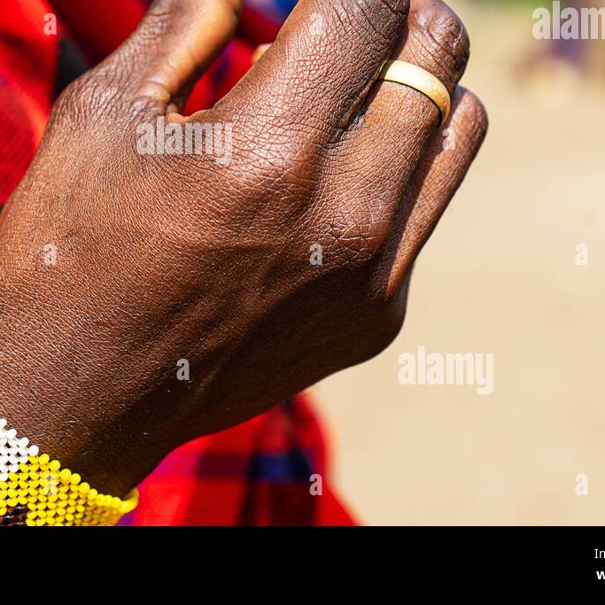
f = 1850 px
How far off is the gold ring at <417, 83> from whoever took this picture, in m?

Roughly 0.453 m.

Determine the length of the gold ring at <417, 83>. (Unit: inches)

It comes to about 0.8 in.

